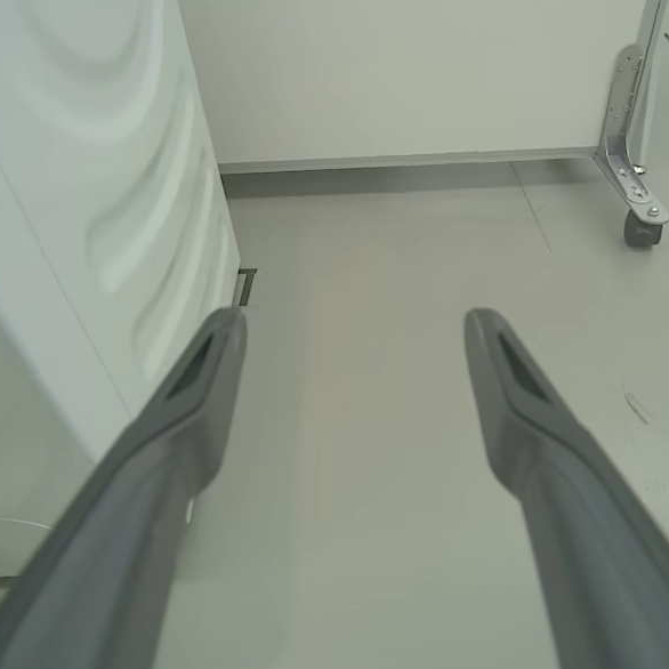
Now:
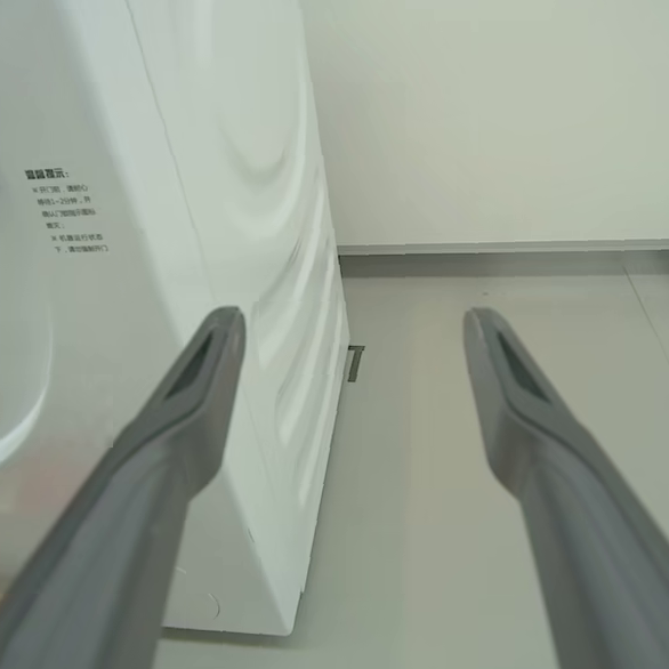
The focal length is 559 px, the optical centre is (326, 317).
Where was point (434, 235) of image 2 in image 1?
[326, 149]
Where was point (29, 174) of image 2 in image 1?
out of view
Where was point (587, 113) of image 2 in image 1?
[478, 11]
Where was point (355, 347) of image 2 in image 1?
[246, 271]
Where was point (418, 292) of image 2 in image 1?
[313, 211]
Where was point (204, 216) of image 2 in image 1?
out of view
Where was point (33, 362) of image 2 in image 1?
out of view
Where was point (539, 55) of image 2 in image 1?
out of view
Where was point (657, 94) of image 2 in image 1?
out of view
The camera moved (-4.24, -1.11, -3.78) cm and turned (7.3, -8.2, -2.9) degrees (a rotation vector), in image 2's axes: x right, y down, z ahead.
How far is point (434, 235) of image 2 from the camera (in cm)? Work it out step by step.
Match in image 1: (326, 149)
Lens distortion: small
Without the rotation = (326, 149) rotated by (-7.3, 8.2, 2.9) degrees = (412, 225)
Disparity in x = 412 - 434 = -22 px
Pixels from centre = 412 - 326 = 86 px
Depth = (focal length * move right - pixels from centre * move ahead) / disparity = (559 * (-4.24) - 86 * (-3.78)) / (-22) = (-2370.16 - (-325.08)) / (-22) = -2045.08 / (-22) = 93.0 cm
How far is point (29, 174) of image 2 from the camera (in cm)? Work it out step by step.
Match in image 1: out of view, so can't triangulate
Depth: about 26.2 cm
